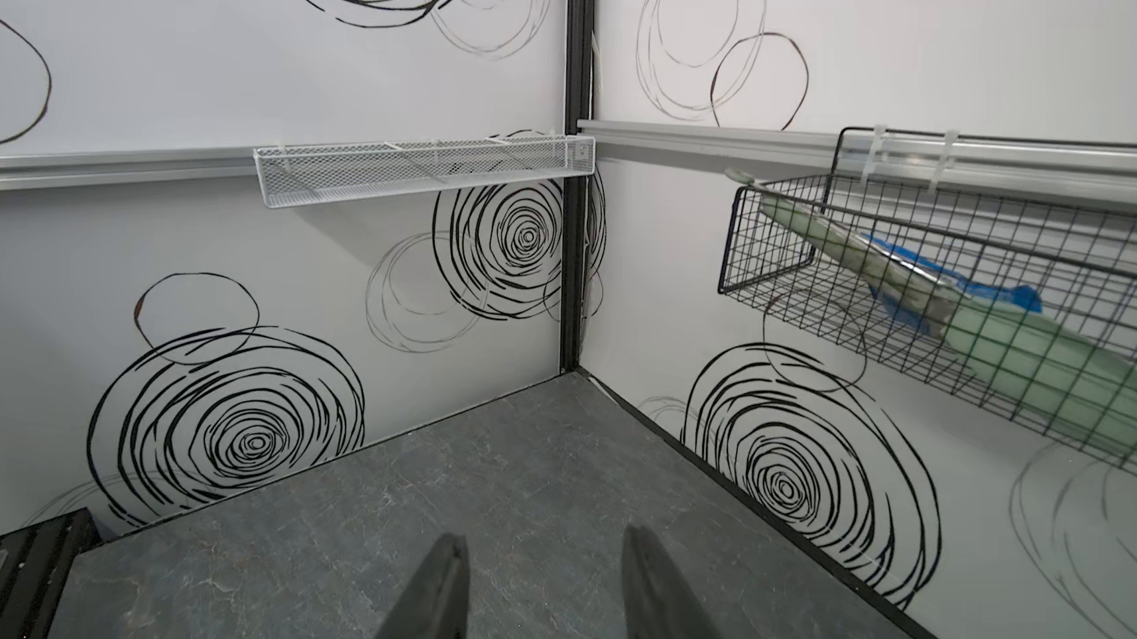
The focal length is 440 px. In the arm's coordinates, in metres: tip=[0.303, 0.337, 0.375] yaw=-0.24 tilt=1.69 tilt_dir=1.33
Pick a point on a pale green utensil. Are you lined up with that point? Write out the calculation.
Pale green utensil: at (1028, 357)
Spot straight below the gripper: below the picture
Offset right in the picture ~ 0.261 m
Offset up in the picture ~ 0.136 m
Picture right, in the arm's axes = (cos(yaw), sin(yaw)) = (cos(-0.24), sin(-0.24)) = (0.971, -0.238)
Picture up, in the arm's axes = (-sin(yaw), cos(yaw)) = (0.238, 0.971)
Move = offset right * picture right + offset up * picture up = 0.261 * (0.971, -0.238) + 0.136 * (0.238, 0.971) = (0.286, 0.070) m
Target = tip + move = (0.303, 0.337) + (0.286, 0.070) = (0.589, 0.407) m
Distance to move = sqrt(0.286**2 + 0.070**2) = 0.294 m
Lined up (within 0.02 m)? 0.294 >= 0.02, so no
